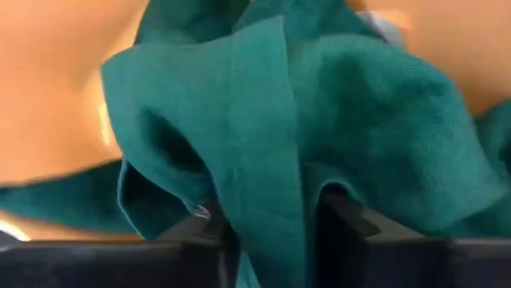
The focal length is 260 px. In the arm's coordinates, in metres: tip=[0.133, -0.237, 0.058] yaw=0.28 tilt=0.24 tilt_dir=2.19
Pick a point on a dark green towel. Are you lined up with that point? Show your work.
Dark green towel: pixel (267, 192)
Going straight down, the gripper lands at: (280, 188)
Offset right in the image: about -0.005 m
Offset up in the image: about 0.010 m
Image right, in the arm's axes = (cos(yaw), sin(yaw)) = (cos(0.28), sin(0.28)) = (0.961, 0.276)
Image up, in the arm's axes = (-sin(yaw), cos(yaw)) = (-0.276, 0.961)
Move = offset right * image right + offset up * image up = -0.005 * (0.961, 0.276) + 0.010 * (-0.276, 0.961) = (-0.008, 0.008) m
Goal = tip + move = (0.133, -0.237) + (-0.008, 0.008) = (0.125, -0.229) m
Length of the move = sqrt((-0.008)^2 + 0.008^2) = 0.011 m
Lined up (within 0.02 m)? 0.011 < 0.02, so yes
